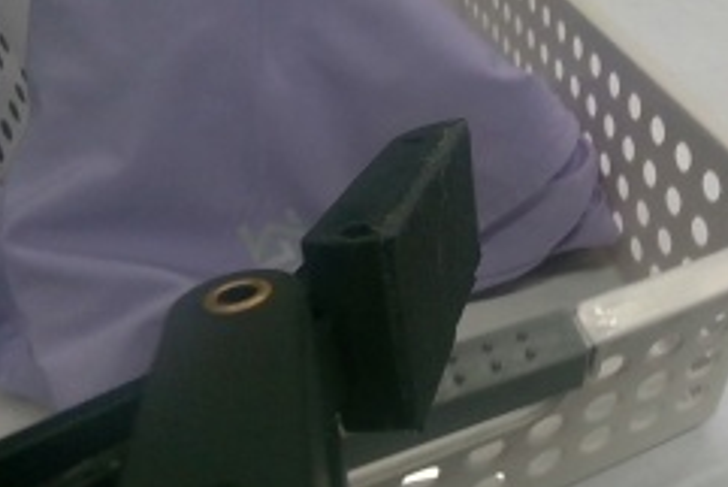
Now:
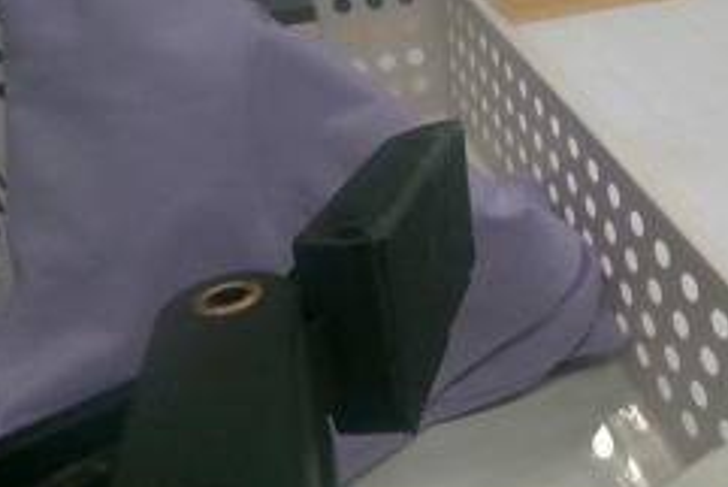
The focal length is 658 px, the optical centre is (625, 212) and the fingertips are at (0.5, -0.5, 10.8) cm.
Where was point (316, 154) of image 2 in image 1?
[327, 5]
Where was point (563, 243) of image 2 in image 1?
[561, 118]
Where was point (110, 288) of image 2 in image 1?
[118, 115]
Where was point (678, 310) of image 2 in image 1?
[671, 186]
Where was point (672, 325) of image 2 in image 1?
[665, 204]
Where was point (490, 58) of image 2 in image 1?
out of view
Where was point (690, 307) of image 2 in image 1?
[682, 178]
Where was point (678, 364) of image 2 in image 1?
[669, 246]
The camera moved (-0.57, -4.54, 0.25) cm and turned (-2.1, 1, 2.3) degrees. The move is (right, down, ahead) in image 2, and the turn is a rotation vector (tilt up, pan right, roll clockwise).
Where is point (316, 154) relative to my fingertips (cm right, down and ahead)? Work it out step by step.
In image 1: (327, 5)
Lens distortion: small
Corrected for the turn = (327, 5) rotated by (2.1, -1, -2.3) degrees = (301, -11)
Parallax in y = -11 - 154 = -165 px
Pixels from centre = -11 - 212 = -223 px
Depth = (focal length · move down - pixels from centre · move ahead) / parallax = (658 · (-4.54) - (-223) · 0.25) / (-165) = (-2987.32 - (-55.75)) / (-165) = -2931.57 / (-165) = 17.8 cm
Right of the camera = (x - centre x) · depth / focal length = (316 - 625) · 17.8 / 658 = -8.4 cm
Down from the camera = (y - centre y) · depth / focal length = (154 - 212) · 17.8 / 658 = -1.6 cm
Offset = (right, down, depth) - fingertips = (-8.4, -1.6, 17.8) - (0.5, -0.5, 10.8) = (-8.9, -1.1, 7.0) cm
Between the fingers? no
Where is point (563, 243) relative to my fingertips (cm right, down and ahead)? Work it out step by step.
In image 1: (561, 118)
Lens distortion: small
Corrected for the turn = (561, 118) rotated by (2.1, -1, -2.3) degrees = (545, 96)
Parallax in y = 96 - 243 = -147 px
Pixels from centre = 96 - 212 = -116 px
Depth = (focal length · move down - pixels from centre · move ahead) / parallax = (658 · (-4.54) - (-116) · 0.25) / (-147) = (-2987.32 - (-29)) / (-147) = -2958.32 / (-147) = 20.1 cm
Right of the camera = (x - centre x) · depth / focal length = (563 - 625) · 20.1 / 658 = -1.9 cm
Down from the camera = (y - centre y) · depth / focal length = (243 - 212) · 20.1 / 658 = 0.9 cm
Offset = (right, down, depth) - fingertips = (-1.9, 0.9, 20.1) - (0.5, -0.5, 10.8) = (-2.4, 1.4, 9.3) cm
Between the fingers? no
